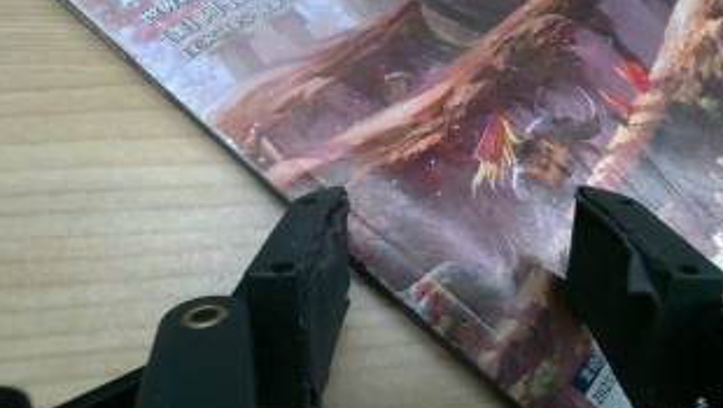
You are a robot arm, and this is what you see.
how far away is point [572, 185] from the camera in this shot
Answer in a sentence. In camera coordinates, point [572, 185] has a depth of 109 millimeters.
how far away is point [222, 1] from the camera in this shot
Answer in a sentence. In camera coordinates, point [222, 1] has a depth of 139 millimeters.
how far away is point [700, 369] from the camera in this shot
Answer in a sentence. In camera coordinates, point [700, 369] has a depth of 65 millimeters.
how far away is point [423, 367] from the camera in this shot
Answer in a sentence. In camera coordinates, point [423, 367] has a depth of 103 millimeters.
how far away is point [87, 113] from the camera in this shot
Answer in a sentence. In camera coordinates, point [87, 113] has a depth of 133 millimeters.
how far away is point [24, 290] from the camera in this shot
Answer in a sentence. In camera coordinates, point [24, 290] has a depth of 111 millimeters.
